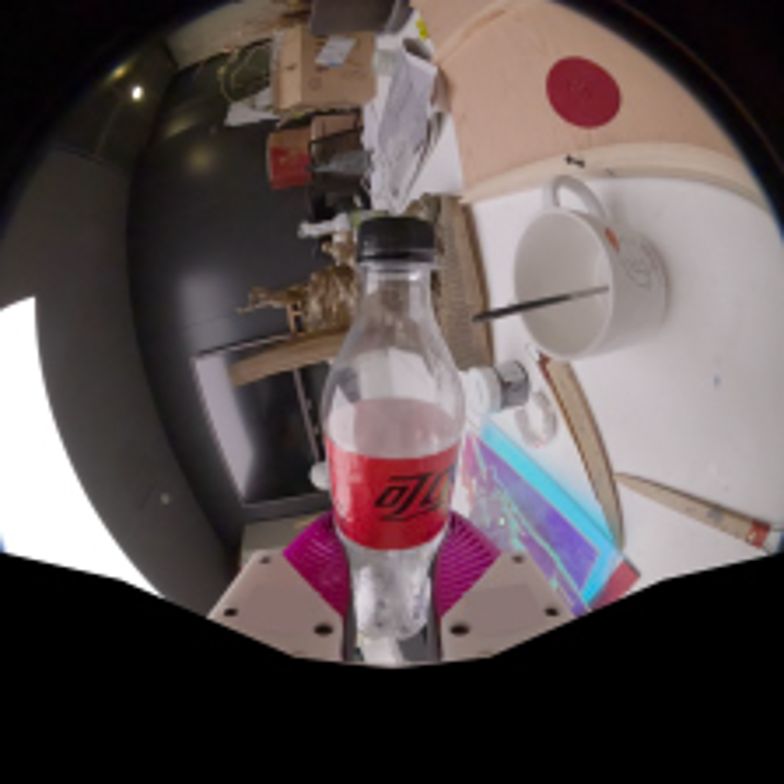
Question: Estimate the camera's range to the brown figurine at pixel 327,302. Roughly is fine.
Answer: Approx. 53 centimeters

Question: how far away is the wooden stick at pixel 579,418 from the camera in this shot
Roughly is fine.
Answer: Approx. 24 centimeters

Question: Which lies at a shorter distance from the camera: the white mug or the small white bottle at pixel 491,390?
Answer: The white mug

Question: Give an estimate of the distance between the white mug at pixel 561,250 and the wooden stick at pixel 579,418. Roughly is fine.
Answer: Approx. 15 centimeters

